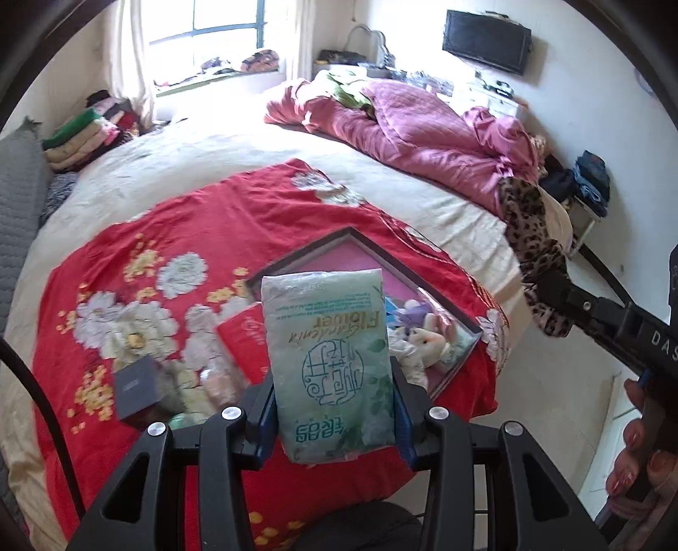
### Distance of the red book located at <246, 339> from the lens, in metres?
Approx. 0.261m.

### Let's figure out how wide the pale green tissue pack located at <329, 360> is. Report lengths in metres.
Approx. 0.046m.

### Need the closer of the red floral blanket located at <204, 228> and the small dark box located at <138, 386> to the camera.
The small dark box.

### From the pale green tissue pack located at <329, 360>, how far is the crumpled pink quilt located at <415, 131>, in metres?
Approx. 0.872m.

### I need to know which is nearer the camera, the crumpled pink quilt located at <415, 131> or the pale green tissue pack located at <329, 360>.
The pale green tissue pack.

